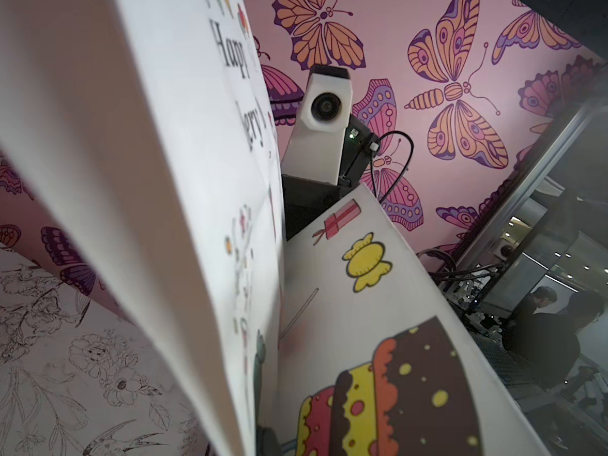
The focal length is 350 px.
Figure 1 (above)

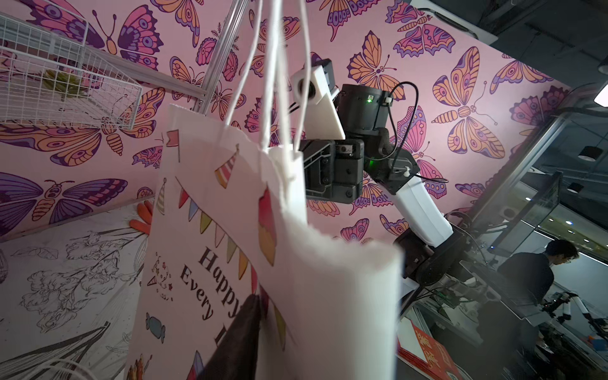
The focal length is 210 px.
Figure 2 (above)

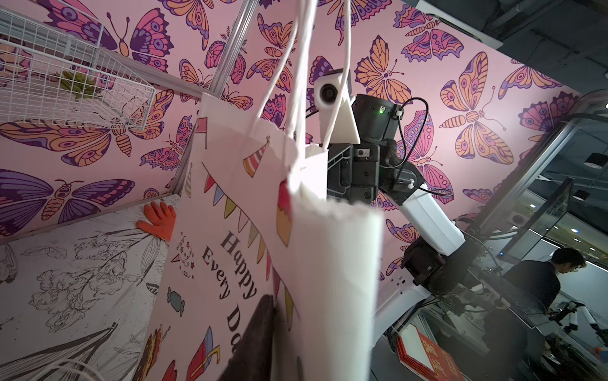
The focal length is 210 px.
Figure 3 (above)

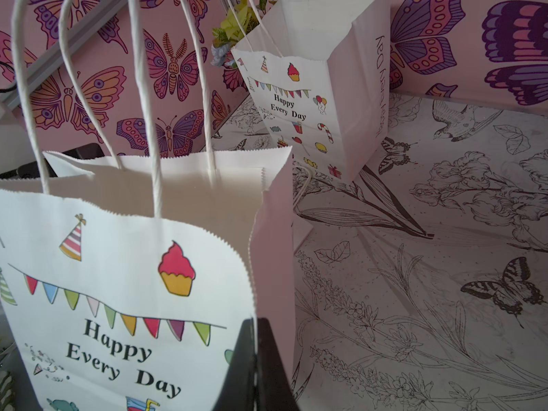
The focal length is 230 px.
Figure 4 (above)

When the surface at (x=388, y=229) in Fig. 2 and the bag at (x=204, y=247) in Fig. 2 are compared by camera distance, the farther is the surface at (x=388, y=229) in Fig. 2.
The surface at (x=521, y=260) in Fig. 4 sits 35.6 centimetres from the camera.
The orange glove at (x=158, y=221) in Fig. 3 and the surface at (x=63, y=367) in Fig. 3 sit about 39.8 centimetres from each other.
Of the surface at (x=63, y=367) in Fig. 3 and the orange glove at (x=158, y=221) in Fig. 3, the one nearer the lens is the surface at (x=63, y=367) in Fig. 3.
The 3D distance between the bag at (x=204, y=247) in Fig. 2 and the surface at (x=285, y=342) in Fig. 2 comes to 7.1 centimetres.
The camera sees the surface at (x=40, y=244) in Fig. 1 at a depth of 75.0 centimetres.
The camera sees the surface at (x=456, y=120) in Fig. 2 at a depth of 64.6 centimetres.
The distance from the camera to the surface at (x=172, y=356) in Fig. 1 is 5.8 centimetres.
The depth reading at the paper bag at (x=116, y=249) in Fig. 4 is 12.8 centimetres.
